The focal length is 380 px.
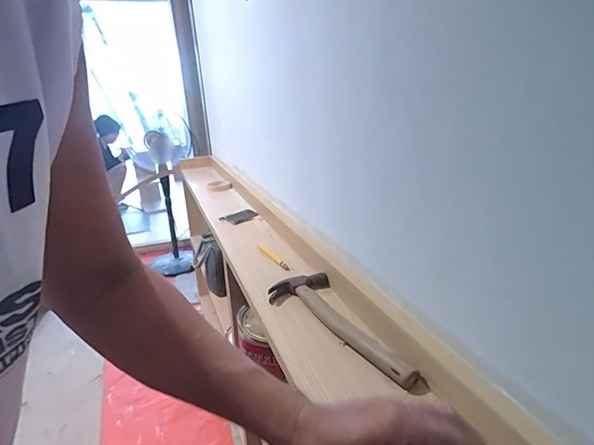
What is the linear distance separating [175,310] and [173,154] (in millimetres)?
2322

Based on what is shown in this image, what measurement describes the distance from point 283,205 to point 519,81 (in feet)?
2.53

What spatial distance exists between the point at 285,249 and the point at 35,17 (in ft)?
2.32

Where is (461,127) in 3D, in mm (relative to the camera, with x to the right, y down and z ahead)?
(129, -75, 299)

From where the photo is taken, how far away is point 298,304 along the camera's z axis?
0.64m

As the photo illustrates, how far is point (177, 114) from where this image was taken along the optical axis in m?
2.45

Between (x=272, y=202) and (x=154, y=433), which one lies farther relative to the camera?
(x=154, y=433)

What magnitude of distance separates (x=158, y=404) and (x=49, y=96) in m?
1.56

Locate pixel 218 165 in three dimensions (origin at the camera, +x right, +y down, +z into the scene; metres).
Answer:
(-0.333, -0.242, 1.607)

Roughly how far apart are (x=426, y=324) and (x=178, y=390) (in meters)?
0.30

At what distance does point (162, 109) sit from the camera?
2443 mm

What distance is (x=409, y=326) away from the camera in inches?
18.97

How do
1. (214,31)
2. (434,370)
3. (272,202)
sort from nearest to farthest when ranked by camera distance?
(434,370) → (272,202) → (214,31)

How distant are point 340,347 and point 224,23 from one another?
3.220 feet

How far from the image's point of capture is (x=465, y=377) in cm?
39.4

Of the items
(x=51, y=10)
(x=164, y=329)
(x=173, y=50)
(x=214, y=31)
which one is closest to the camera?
(x=51, y=10)

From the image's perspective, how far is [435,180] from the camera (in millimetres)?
395

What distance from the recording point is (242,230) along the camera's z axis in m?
1.00

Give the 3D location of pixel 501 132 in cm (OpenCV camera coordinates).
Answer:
(12.7, -5.6, 23.6)

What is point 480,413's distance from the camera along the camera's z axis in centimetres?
36.8

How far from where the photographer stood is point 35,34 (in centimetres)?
20.4

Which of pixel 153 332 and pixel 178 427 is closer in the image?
pixel 153 332

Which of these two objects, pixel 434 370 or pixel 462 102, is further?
pixel 434 370
